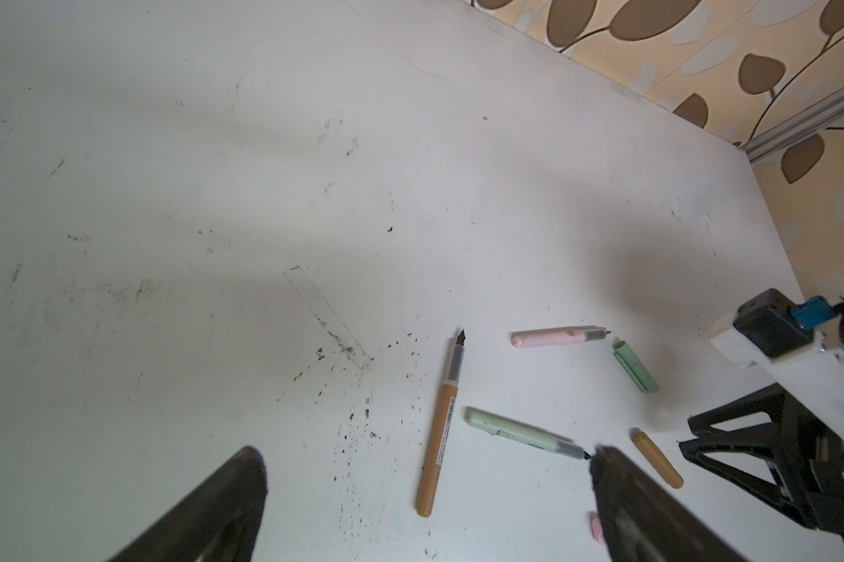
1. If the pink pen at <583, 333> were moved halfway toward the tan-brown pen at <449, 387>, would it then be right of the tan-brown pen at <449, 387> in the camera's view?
yes
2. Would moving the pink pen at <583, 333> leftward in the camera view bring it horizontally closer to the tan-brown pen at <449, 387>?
yes
